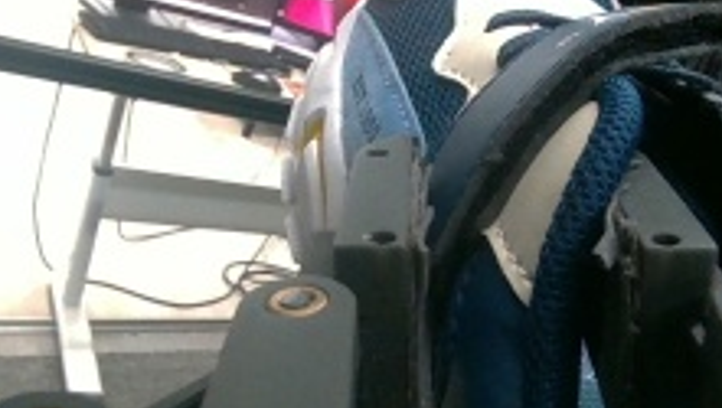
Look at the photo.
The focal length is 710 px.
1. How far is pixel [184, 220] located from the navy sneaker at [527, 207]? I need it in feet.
6
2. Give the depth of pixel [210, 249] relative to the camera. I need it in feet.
8
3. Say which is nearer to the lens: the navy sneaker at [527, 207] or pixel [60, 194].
navy sneaker at [527, 207]
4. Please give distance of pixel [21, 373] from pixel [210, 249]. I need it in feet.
3
